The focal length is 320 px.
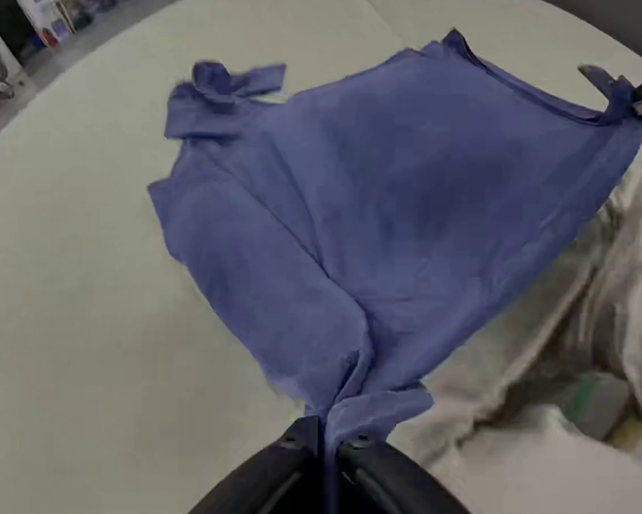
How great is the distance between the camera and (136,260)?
357 mm

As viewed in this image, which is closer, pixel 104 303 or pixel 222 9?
pixel 104 303

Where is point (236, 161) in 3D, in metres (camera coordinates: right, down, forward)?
(-0.111, -0.126, 0.405)

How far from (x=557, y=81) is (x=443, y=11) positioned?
1.026 ft

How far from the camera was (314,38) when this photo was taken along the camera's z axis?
53.9 cm

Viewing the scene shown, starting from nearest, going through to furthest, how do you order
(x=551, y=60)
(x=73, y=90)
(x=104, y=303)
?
(x=104, y=303), (x=551, y=60), (x=73, y=90)

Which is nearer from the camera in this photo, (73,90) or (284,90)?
(284,90)

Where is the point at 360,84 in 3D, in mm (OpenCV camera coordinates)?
(56, -249, 425)

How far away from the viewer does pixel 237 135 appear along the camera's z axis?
0.424 meters

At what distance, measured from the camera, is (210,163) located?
1.343 feet

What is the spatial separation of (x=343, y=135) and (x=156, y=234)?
0.263 m

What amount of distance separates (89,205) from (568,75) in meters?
0.853

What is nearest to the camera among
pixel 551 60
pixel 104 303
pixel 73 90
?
pixel 104 303

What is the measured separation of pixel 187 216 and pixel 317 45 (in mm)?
408

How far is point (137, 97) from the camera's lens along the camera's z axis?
548mm

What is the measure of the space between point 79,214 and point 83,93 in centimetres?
52.2

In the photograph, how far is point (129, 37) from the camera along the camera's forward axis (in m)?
0.814

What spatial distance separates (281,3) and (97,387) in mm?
918

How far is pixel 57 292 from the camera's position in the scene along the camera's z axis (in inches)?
13.63

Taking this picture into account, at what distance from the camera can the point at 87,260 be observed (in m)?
0.363

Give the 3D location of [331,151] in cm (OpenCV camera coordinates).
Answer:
(1.3, -12.8, 38.0)

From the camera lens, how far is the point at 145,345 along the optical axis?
312mm
